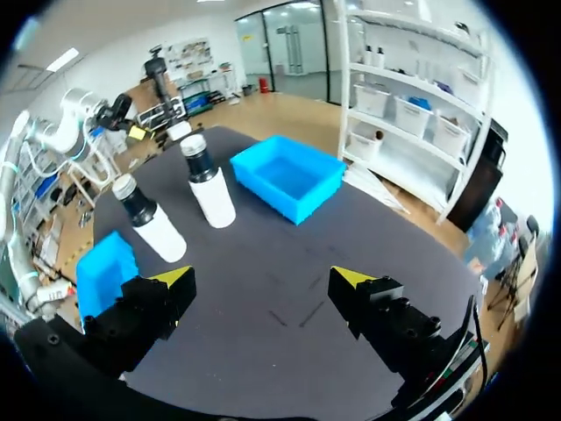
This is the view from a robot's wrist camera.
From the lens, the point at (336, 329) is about 22.8 centimetres away.
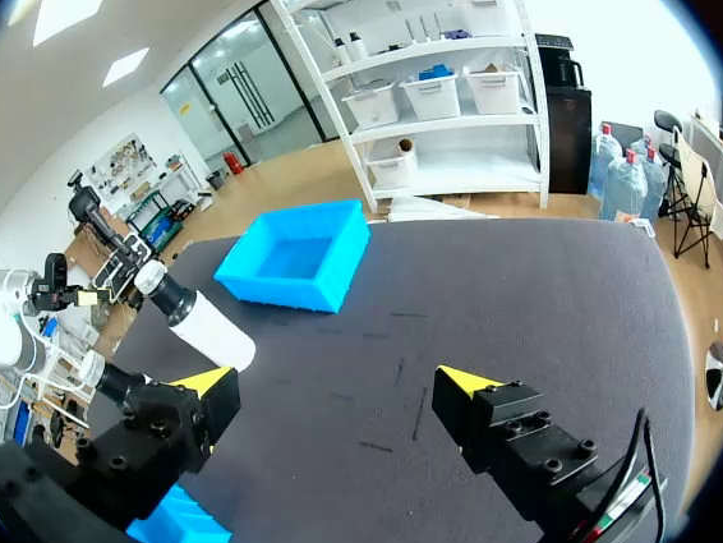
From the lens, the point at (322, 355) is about 32.5 centimetres away.
